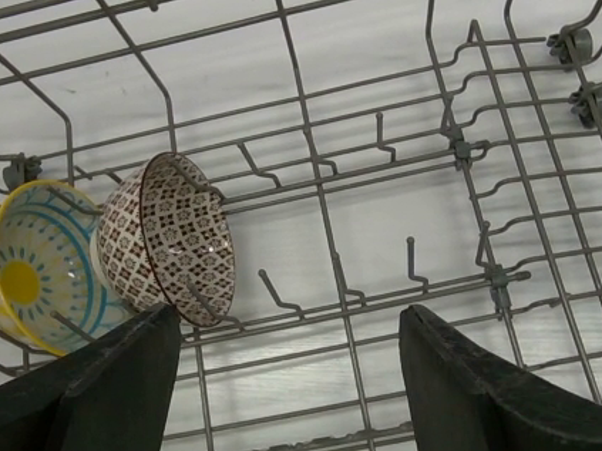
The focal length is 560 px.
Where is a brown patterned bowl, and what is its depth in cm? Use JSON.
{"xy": [185, 226], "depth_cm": 40.9}
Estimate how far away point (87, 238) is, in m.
0.413
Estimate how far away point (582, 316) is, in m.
0.385
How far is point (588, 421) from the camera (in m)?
0.070
